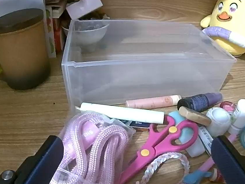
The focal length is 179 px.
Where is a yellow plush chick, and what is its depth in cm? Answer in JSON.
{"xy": [236, 23], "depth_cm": 36.5}
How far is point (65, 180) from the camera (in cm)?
13.6
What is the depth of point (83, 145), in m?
0.170
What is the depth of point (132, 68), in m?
0.215
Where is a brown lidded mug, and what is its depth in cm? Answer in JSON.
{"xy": [21, 50], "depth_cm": 21.1}
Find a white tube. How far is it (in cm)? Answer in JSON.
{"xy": [123, 113], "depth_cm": 21.6}
